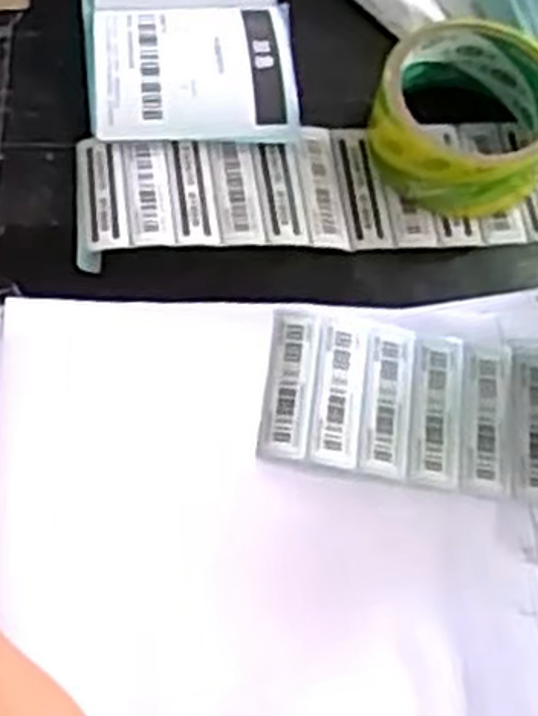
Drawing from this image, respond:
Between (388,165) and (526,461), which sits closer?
(526,461)

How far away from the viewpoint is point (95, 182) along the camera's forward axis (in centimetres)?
53.6

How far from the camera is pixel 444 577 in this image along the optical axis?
472 mm

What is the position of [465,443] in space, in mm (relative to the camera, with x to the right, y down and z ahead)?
(84, 36, 500)

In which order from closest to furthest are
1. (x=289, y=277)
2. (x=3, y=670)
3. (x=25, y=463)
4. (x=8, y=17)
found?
(x=3, y=670), (x=25, y=463), (x=289, y=277), (x=8, y=17)

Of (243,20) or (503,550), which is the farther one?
(243,20)

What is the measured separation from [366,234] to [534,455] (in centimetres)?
13.0

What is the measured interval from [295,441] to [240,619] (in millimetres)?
78

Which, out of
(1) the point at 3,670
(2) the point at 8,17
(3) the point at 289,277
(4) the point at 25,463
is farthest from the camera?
(2) the point at 8,17

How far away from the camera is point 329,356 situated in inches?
19.90

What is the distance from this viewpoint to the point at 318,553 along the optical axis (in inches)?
18.69

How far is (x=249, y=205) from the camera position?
53.6 centimetres

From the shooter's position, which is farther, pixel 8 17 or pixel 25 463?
pixel 8 17

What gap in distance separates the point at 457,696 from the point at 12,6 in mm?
414

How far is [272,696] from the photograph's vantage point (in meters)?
0.451

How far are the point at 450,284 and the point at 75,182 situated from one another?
0.617 feet

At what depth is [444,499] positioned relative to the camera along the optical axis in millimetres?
488

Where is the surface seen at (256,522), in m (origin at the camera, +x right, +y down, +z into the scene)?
(-0.007, 0.068, 0.477)

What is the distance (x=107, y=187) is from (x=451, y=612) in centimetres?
24.7

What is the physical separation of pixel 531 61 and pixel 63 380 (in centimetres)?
28.3

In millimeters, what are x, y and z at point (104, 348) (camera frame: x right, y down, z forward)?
(-75, -4, 498)

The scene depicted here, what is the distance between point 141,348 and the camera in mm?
500

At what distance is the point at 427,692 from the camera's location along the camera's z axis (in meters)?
0.456
